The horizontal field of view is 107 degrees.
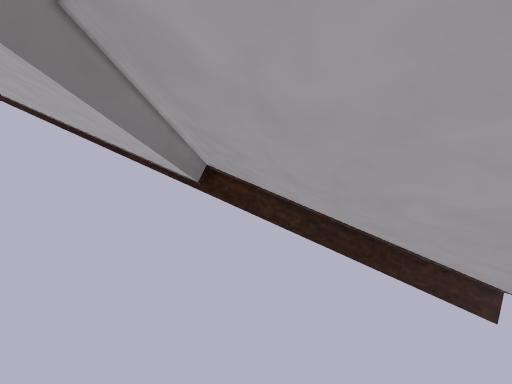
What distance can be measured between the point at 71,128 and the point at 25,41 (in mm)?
2951

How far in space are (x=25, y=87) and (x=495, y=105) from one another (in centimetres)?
229.2

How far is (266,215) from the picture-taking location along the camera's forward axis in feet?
7.809

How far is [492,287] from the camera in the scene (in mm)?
1973

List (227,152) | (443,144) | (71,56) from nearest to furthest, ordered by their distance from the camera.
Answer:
(443,144) → (71,56) → (227,152)

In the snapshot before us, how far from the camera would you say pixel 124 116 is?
113.6 cm

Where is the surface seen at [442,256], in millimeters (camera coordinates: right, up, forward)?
(1679, -581, 1703)

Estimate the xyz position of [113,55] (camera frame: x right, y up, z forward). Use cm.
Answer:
(-67.4, 64.6, 89.5)

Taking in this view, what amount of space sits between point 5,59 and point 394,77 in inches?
57.65

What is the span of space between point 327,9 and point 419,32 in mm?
176

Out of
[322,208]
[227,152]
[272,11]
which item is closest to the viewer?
[272,11]

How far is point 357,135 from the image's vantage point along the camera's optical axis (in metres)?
0.685

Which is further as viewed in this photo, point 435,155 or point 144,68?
point 144,68

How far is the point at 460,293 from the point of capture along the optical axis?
206.1 centimetres

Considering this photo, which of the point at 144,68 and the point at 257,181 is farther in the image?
the point at 257,181

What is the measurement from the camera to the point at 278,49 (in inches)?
19.80

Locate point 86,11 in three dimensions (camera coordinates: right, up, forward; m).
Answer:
(-0.617, 0.657, 0.688)

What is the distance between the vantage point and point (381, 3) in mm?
335

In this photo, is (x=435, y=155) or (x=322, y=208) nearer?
(x=435, y=155)

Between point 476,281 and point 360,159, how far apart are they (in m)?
2.519

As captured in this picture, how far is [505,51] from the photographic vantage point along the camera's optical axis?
325 mm

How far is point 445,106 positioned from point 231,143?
3.531ft

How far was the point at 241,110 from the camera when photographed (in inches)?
34.00
